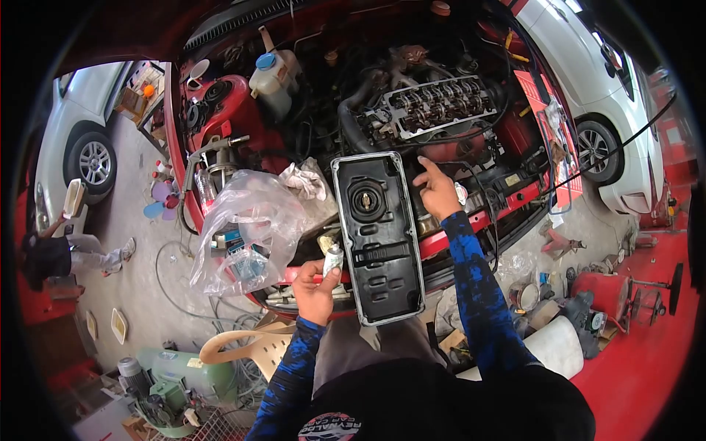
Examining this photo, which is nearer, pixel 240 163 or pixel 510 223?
pixel 240 163

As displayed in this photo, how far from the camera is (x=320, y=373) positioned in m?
0.532

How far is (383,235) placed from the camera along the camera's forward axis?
541 mm

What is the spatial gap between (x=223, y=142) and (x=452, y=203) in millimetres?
556

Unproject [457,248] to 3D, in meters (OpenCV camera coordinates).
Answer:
(0.184, 0.024, 0.401)

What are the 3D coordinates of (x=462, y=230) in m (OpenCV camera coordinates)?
(0.190, -0.009, 0.393)

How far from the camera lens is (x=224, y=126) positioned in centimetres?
49.2

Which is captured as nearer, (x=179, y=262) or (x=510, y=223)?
(x=510, y=223)

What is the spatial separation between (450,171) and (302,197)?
1.662 feet

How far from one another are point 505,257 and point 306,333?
1521 mm

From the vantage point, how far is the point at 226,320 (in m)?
1.214

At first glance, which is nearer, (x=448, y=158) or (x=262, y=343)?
(x=448, y=158)

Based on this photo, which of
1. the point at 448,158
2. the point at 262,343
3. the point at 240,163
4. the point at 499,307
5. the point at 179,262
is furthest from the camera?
the point at 179,262

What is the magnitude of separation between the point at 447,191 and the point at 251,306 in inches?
50.85

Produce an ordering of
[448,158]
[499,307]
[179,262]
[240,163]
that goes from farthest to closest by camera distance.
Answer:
[179,262] → [448,158] → [240,163] → [499,307]

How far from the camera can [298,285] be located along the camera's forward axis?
0.383 metres

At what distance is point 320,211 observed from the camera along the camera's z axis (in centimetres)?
52.5

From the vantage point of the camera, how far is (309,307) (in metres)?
0.377

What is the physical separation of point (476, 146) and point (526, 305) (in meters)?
1.216

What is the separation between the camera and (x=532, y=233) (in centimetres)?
134.4

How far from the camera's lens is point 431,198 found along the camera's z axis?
1.380 feet

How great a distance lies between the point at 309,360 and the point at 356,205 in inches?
14.53

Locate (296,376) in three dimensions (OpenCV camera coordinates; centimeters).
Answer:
(-11.2, 25.1, 33.5)
